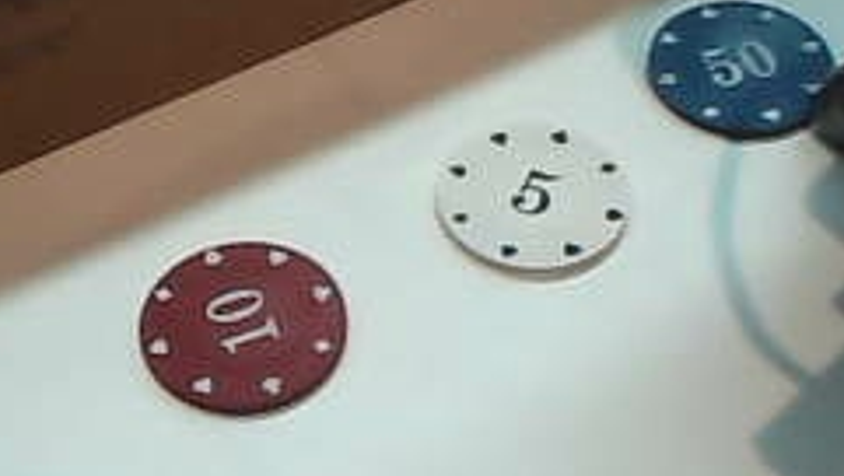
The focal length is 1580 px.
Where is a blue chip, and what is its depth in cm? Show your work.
Pixel: (744, 68)
Edge pixels: (659, 27), (813, 104)
Apparent size = √((813 - 659)² + (104 - 27)²) = 172 px
Physical size ≈ 3.6 cm
Depth = focal length · physical size / apparent size = 1580 · 3.6 / 172 = 33.1 cm
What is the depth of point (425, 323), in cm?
29.1
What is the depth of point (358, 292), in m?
0.30
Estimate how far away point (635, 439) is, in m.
0.28
